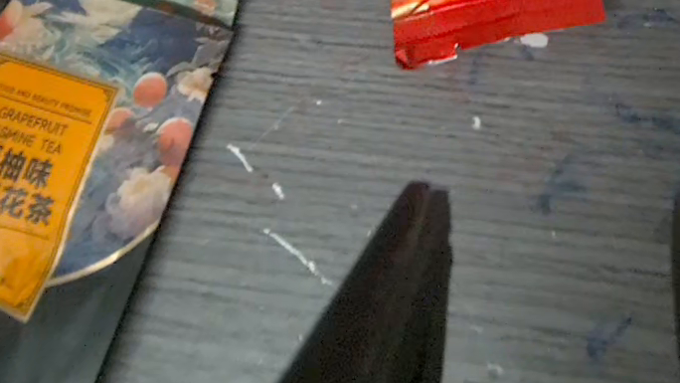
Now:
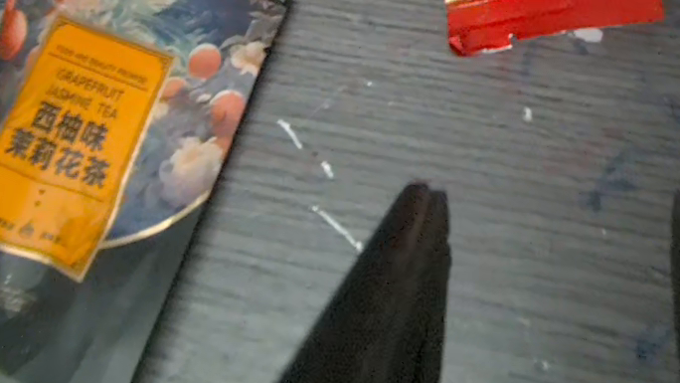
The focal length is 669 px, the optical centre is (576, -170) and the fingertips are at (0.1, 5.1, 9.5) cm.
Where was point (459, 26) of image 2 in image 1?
[406, 39]
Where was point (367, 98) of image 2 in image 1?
[316, 118]
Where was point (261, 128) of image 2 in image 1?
[210, 154]
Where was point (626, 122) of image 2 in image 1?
[573, 125]
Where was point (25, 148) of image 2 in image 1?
out of view
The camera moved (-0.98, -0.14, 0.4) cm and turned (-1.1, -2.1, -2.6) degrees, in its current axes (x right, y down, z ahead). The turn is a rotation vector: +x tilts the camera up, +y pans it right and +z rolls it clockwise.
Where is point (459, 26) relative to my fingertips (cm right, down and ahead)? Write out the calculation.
In image 1: (406, 39)
Lens distortion: small
Corrected for the turn = (406, 39) rotated by (1.1, 2.1, 2.6) degrees = (424, 16)
Parallax in x = 424 - 459 = -35 px
Pixels from centre = 424 - 576 = -152 px
Depth = (focal length * move right - pixels from centre * move ahead) / parallax = (669 * (-0.98) - (-152) * 0.4) / (-35) = (-655.62 - (-60.8)) / (-35) = -594.82 / (-35) = 17.0 cm
Right of the camera ~ -3.0 cm
Down from the camera ~ 4.6 cm
Offset = (right, down, depth) - fingertips = (-3.0, 4.6, 17.0) - (0.1, 5.1, 9.5) = (-3.1, -0.5, 7.5) cm
If I closed now, would that point be between the fingertips? no
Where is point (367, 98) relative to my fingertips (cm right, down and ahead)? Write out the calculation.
In image 1: (316, 118)
Lens distortion: small
Corrected for the turn = (316, 118) rotated by (1.1, 2.1, 2.6) degrees = (334, 88)
Parallax in x = 334 - 367 = -33 px
Pixels from centre = 334 - 576 = -242 px
Depth = (focal length * move right - pixels from centre * move ahead) / parallax = (669 * (-0.98) - (-242) * 0.4) / (-33) = (-655.62 - (-96.8)) / (-33) = -558.82 / (-33) = 16.9 cm
Right of the camera ~ -5.3 cm
Down from the camera ~ 6.3 cm
Offset = (right, down, depth) - fingertips = (-5.3, 6.3, 16.9) - (0.1, 5.1, 9.5) = (-5.4, 1.2, 7.4) cm
If I closed now, would that point be between the fingertips? no
